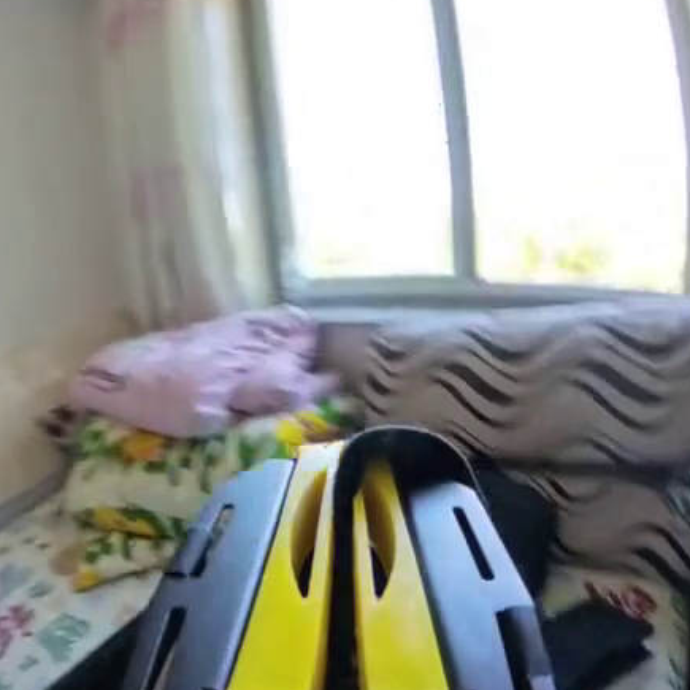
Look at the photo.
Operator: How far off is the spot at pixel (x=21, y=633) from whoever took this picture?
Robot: 86.8 cm
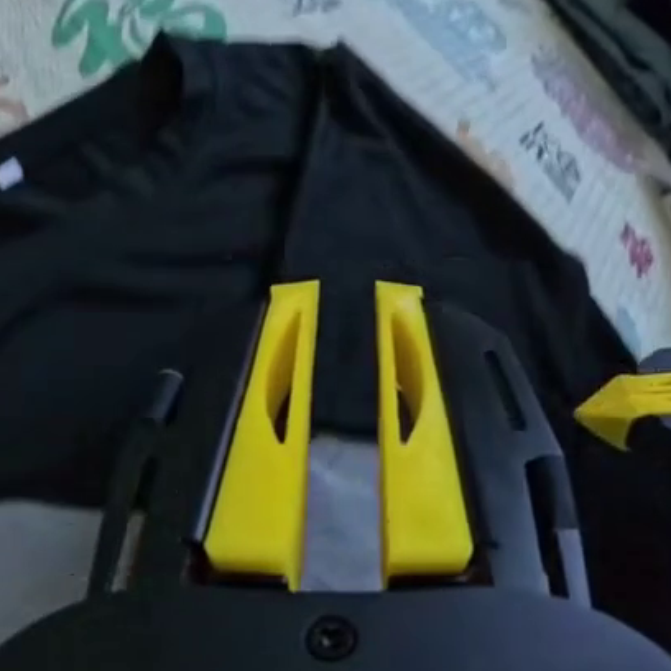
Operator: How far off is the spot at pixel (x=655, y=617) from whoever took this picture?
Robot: 24.4 cm
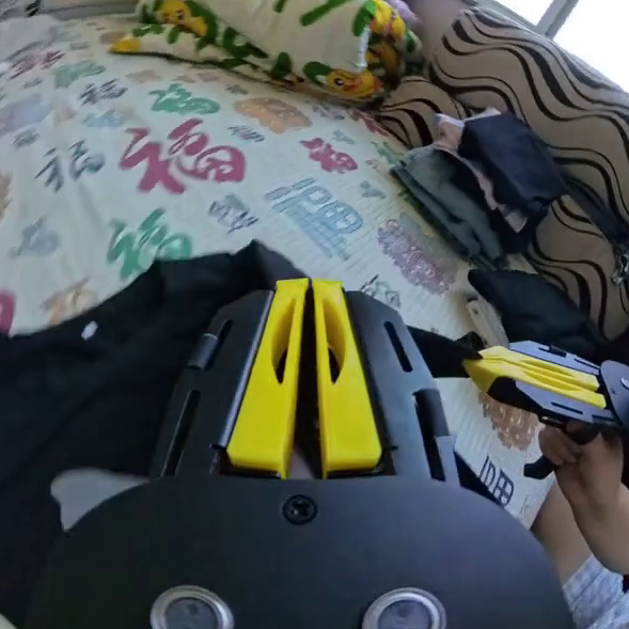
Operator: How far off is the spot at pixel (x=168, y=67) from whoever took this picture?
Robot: 58.1 cm
